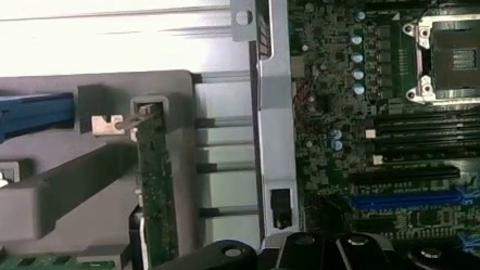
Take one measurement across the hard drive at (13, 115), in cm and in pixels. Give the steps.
True size ≈ 2.6 cm
Opposite edges: (11, 95), (17, 136)
Apparent size = √((17 - 11)² + (136 - 95)²) = 41 px
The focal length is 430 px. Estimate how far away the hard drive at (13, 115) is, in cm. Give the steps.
Depth = focal length × true size / apparent size = 430 × 2.6 / 41 = 27.3 cm
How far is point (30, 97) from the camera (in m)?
0.288
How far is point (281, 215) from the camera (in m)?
0.209
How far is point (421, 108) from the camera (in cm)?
36.1
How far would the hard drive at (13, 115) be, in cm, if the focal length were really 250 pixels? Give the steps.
Depth = focal length × true size / apparent size = 250 × 2.6 / 41 = 15.9 cm
